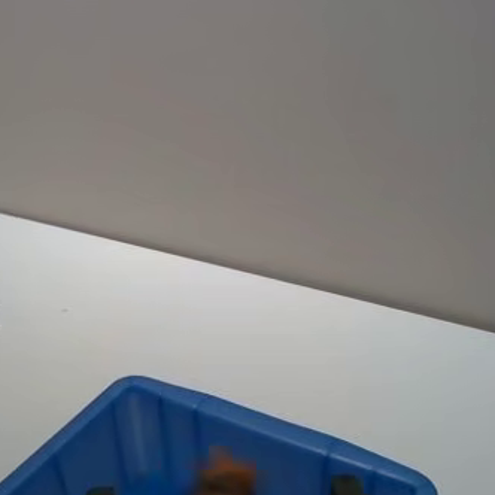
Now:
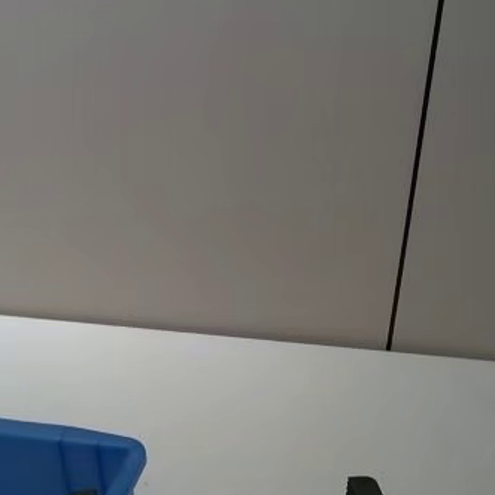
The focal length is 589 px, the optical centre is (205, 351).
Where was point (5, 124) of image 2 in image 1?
[278, 54]
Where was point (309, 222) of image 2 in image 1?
out of view
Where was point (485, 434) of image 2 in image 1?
out of view
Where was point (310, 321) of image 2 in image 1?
out of view
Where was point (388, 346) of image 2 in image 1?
out of view
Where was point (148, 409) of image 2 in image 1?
[400, 411]
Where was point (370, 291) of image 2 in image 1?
out of view
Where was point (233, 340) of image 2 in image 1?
out of view
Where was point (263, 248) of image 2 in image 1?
out of view
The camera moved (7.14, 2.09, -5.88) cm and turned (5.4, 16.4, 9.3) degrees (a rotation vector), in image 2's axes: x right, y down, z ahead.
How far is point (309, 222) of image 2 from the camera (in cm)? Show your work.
In image 1: out of view, so can't triangulate
Depth ≈ 51.9 cm
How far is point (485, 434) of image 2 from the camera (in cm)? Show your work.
In image 1: out of view, so can't triangulate
Depth ≈ 44.7 cm
